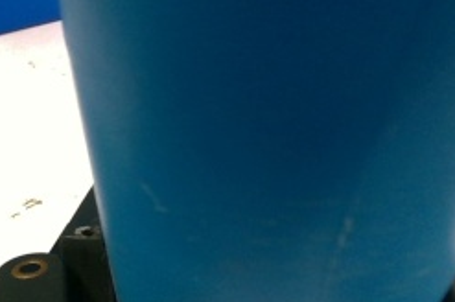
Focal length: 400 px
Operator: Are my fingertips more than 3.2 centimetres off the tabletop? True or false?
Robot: True.
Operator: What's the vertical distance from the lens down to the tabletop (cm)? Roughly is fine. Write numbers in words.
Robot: Fifteen centimetres.
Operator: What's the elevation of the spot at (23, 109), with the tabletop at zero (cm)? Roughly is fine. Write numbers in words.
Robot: Zero centimetres.
